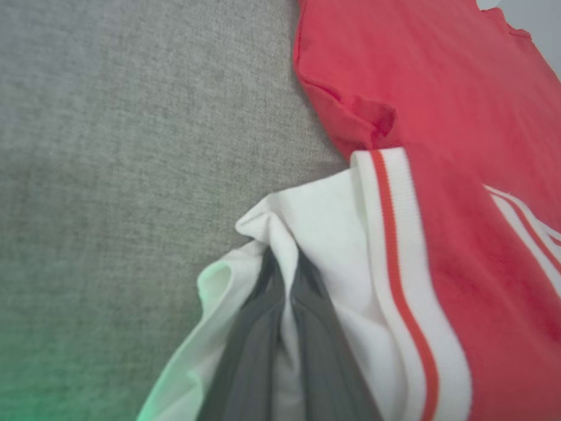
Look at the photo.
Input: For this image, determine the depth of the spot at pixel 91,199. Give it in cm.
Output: 7 centimeters
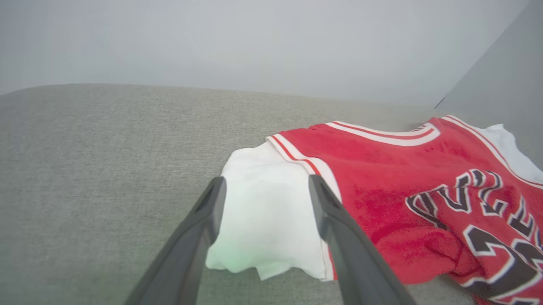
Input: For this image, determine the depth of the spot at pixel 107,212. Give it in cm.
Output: 18 centimeters
